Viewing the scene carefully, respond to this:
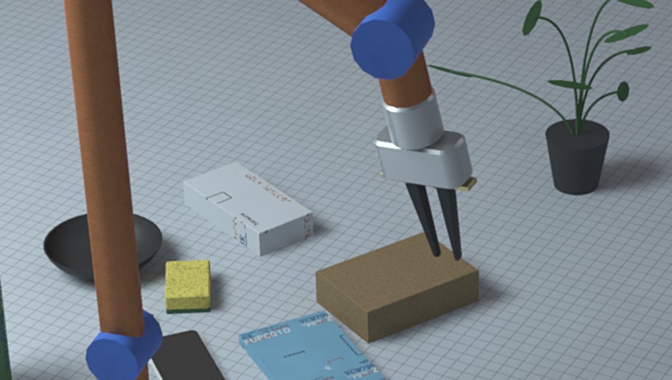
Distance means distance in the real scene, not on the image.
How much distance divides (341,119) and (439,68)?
24.3 centimetres

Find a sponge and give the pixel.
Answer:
(188, 286)

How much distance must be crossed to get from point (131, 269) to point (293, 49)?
1140mm

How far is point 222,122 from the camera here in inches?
135.14

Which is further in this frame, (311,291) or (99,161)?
(311,291)

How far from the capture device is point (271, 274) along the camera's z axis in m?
3.06

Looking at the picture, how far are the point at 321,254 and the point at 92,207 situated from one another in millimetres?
643

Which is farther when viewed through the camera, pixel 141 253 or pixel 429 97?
pixel 141 253

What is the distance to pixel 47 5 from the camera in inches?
149.55

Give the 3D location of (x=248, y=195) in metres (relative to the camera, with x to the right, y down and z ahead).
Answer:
(-0.119, 0.008, 3.167)

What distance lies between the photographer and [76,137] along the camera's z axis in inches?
134.00

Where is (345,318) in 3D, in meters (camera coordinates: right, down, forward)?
(0.012, 0.163, 2.942)

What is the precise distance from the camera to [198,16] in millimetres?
3750

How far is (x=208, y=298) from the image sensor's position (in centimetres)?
297.1

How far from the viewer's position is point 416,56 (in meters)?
2.25

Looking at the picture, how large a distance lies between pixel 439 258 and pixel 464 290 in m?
0.06

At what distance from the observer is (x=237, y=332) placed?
2940 mm

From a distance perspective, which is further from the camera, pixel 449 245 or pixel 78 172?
pixel 78 172
